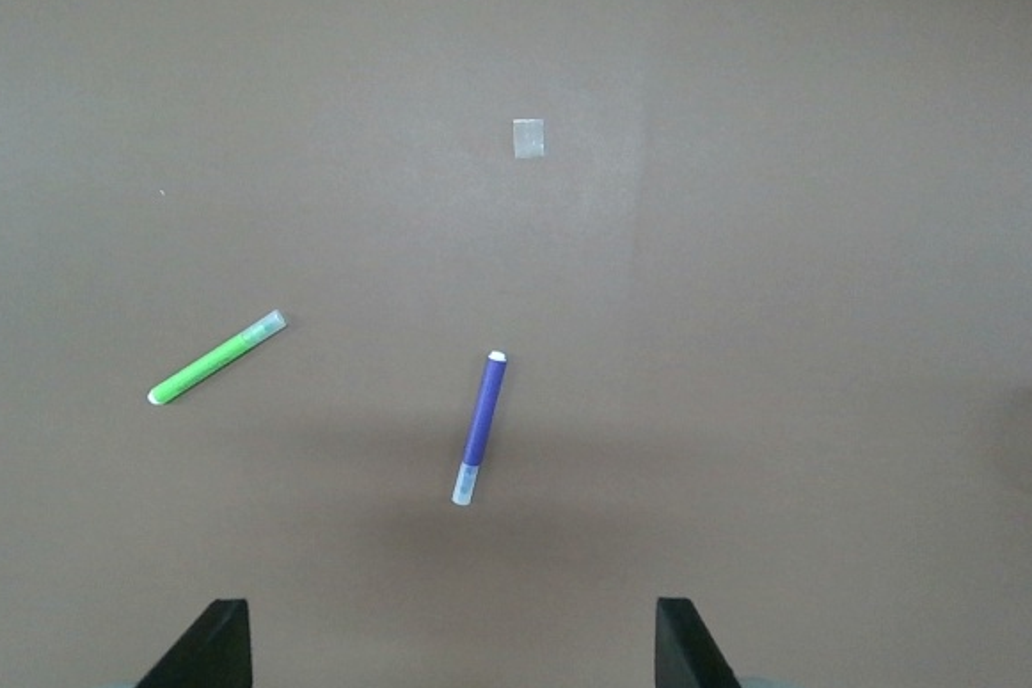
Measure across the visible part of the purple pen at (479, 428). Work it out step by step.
Physical size ≈ 13.2 cm
Edge pixels: (461, 503), (498, 353)
Size in pixels = √((498 − 461)² + (503 − 353)²) = 154 px
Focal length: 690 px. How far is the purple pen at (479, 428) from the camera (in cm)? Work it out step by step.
Distance = focal length × physical size ÷ size in pixels = 690 × 13.2 ÷ 154 = 59.1 cm
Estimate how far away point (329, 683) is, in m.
0.610
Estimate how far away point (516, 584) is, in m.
0.595
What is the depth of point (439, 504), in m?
0.588
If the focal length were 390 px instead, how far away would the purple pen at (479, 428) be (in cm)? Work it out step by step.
Distance = focal length × physical size ÷ size in pixels = 390 × 13.2 ÷ 154 = 33.4 cm
